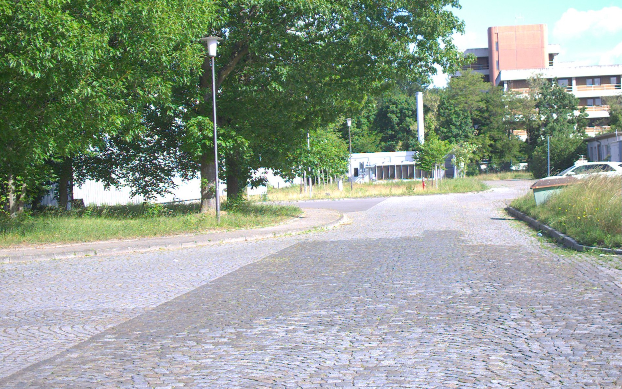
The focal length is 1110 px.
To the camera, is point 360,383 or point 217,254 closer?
point 360,383

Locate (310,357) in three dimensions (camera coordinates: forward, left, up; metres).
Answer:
(9.02, -0.01, -1.35)

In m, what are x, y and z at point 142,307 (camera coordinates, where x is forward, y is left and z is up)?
(13.13, 1.97, -1.37)

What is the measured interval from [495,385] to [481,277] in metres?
8.02

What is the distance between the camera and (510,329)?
10.5 meters

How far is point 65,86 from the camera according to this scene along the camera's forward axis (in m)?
23.1

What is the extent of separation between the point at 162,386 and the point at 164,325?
11.3 ft

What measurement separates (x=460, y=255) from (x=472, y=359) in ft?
35.1

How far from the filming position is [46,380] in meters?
8.42

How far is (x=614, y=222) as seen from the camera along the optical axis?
843 inches

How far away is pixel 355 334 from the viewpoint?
1037cm

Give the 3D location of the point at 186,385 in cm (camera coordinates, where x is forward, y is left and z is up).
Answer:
(796, 88, -139)

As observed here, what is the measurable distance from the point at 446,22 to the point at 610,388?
2611 centimetres

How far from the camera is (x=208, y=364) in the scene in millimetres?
8818

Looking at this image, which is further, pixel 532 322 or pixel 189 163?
pixel 189 163

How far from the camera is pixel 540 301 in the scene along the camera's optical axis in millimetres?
12654

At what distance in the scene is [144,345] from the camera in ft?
32.8

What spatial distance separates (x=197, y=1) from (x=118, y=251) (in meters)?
5.82

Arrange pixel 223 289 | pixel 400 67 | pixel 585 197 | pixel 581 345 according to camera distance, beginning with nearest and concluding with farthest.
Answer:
1. pixel 581 345
2. pixel 223 289
3. pixel 585 197
4. pixel 400 67

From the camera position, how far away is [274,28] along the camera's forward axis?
3445 centimetres

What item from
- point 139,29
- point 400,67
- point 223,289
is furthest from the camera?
point 400,67

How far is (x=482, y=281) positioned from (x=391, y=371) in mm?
6951

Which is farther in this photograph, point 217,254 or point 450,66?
point 450,66
